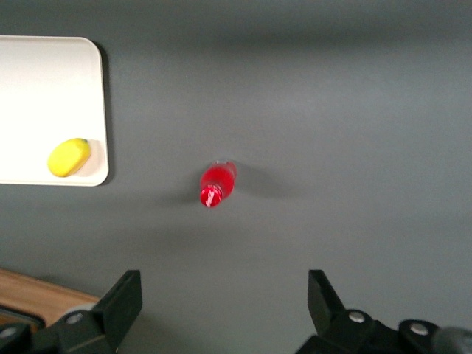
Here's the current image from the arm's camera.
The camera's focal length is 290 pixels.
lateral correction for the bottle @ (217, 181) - Left
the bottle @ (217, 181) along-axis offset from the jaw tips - 0.239 metres
